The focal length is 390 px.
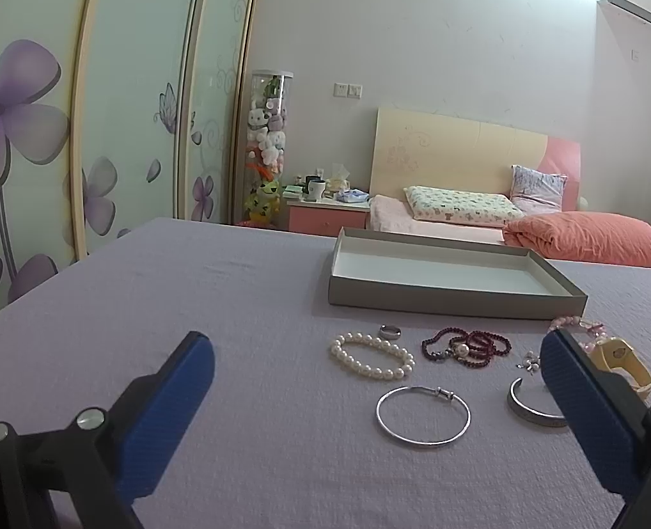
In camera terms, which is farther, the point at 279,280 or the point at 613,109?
the point at 613,109

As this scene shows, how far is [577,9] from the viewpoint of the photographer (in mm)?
1944

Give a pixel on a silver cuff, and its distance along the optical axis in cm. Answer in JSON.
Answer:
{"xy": [532, 401], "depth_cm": 28.6}

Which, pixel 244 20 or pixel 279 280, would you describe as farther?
pixel 244 20

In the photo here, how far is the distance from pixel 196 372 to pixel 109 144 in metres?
1.200

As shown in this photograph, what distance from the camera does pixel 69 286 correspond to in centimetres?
40.2

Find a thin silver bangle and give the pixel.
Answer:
(423,415)

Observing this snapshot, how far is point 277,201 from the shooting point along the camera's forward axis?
7.520 feet

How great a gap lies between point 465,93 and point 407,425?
2463 mm

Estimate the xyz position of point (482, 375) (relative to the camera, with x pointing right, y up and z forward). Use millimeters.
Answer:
(139, -103, 327)

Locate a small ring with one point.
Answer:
(389,332)

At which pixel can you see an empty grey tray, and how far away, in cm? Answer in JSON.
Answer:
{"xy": [446, 302], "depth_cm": 42.7}

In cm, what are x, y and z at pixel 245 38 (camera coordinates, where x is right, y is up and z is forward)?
(-54.8, 140.1, 215.3)

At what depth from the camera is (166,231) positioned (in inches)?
24.65

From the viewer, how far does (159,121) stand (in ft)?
4.464

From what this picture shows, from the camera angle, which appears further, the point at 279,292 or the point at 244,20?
the point at 244,20

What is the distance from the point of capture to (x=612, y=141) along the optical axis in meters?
2.261

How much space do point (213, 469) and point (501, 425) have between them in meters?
0.208

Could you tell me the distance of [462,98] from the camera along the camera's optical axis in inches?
88.76

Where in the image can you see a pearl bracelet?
[372,363]

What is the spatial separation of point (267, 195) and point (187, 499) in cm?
218.3

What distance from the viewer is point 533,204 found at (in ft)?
7.155
